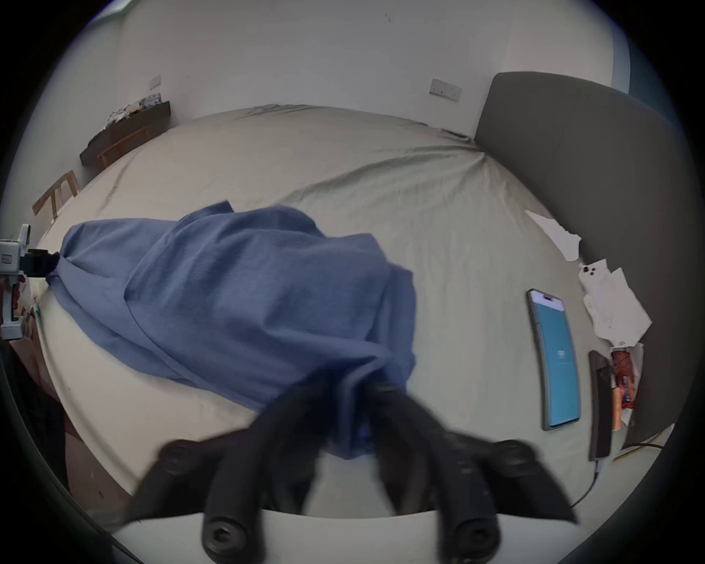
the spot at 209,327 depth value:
4 inches.
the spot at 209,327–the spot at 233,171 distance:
12 inches.
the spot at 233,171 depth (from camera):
12 inches.
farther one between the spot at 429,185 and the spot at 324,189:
The spot at 429,185.
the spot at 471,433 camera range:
4 inches.
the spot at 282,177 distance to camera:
11 inches.
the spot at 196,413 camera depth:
4 inches.
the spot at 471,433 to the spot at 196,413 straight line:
8 inches.
